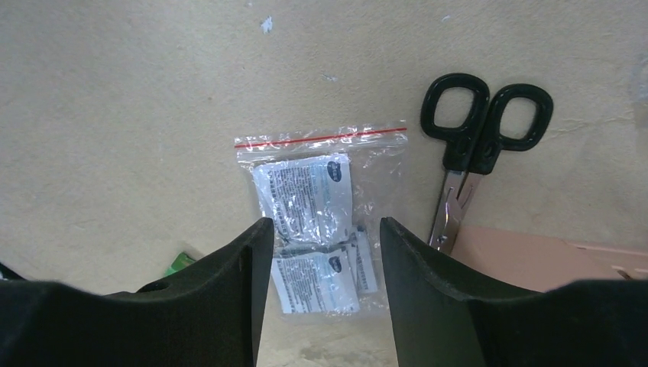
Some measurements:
how far away is the spot at pixel 208,264 from the camera in this shot
Give it in cm. Answer in JSON.
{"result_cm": 9.1}
Which one is closer up, the spot at pixel 444,342 or the spot at pixel 150,87? Answer in JSON.
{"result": "spot at pixel 444,342"}
What's the distance to the spot at pixel 27,137 from the camera position (cm)? Answer in JSON.
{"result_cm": 17.7}
Please verify whether the lens is less than 11 cm from the spot at pixel 520,165. Answer in JSON.
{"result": false}
What is the Euclidean distance between the spot at pixel 588,130 and the spot at pixel 150,87 (cm)? Answer in JSON.
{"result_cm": 22.4}
I want to know how far the spot at pixel 444,342 is from the spot at pixel 27,137. Give it in cm. Answer in JSON.
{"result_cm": 22.5}
What's the range from the camera to the spot at pixel 21,143 (cm)? Answer in JSON.
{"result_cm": 17.9}
Depth reading at the spot at pixel 588,130 (cm)? Answer in JSON.
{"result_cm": 16.9}
